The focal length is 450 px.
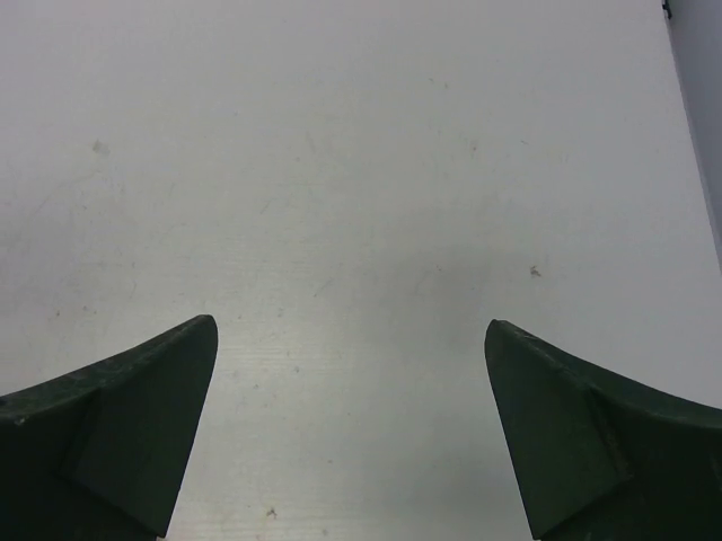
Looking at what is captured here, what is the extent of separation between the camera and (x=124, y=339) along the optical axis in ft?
1.30

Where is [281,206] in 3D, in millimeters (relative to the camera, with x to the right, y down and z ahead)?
(-75, -61, 434)

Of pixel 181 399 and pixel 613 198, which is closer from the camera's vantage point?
pixel 181 399

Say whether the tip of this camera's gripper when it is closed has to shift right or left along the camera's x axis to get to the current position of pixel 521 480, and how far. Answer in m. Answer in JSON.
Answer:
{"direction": "right", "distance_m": 0.046}

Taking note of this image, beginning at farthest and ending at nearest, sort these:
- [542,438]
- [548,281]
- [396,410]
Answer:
[548,281], [396,410], [542,438]

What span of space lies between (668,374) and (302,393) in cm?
32.7

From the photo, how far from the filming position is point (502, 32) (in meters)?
0.50

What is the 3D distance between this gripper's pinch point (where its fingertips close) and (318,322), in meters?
0.26

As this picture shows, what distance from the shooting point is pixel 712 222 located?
43.8cm

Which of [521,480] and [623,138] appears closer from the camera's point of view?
[521,480]

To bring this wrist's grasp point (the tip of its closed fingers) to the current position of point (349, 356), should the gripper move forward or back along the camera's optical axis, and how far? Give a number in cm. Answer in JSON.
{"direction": "forward", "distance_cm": 24.5}

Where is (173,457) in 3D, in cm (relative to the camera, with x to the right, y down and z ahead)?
(-4.8, 4.8, 11.3)

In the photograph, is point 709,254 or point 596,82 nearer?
point 709,254

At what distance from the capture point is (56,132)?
45.2cm

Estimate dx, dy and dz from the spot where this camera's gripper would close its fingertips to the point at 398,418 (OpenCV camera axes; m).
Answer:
(0.037, 0.110, 0.231)

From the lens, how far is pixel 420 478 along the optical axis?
1.207ft

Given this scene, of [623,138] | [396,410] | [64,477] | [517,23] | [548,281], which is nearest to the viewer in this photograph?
[64,477]

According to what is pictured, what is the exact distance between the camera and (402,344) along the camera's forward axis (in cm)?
39.8

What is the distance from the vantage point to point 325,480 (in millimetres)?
366

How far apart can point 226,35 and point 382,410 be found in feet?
1.42

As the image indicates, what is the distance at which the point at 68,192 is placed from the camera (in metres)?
0.43

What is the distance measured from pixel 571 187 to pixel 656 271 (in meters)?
0.11

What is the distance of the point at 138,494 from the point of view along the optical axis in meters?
0.10

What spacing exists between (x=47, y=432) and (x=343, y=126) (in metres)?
0.43

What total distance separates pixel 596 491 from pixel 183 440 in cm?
10.0

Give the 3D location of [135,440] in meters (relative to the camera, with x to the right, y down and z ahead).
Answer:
(-0.048, 0.037, 0.094)

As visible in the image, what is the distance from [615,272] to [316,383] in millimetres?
300
